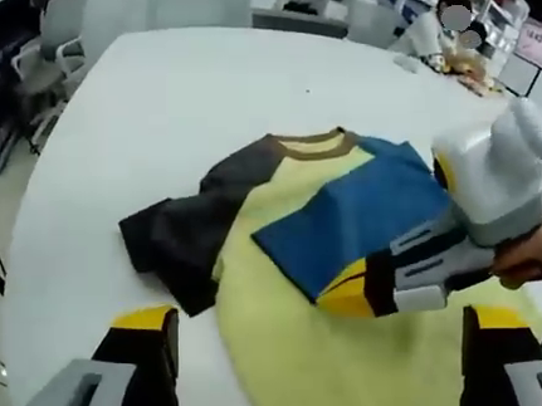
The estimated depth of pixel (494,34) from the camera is 224.6 cm.
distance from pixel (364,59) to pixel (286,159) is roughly 72.4 cm
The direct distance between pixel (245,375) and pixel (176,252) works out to 10.3 cm.
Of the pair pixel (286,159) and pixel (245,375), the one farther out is pixel (286,159).
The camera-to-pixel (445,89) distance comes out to 82.4 cm.
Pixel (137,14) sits 168.1 cm from the camera.
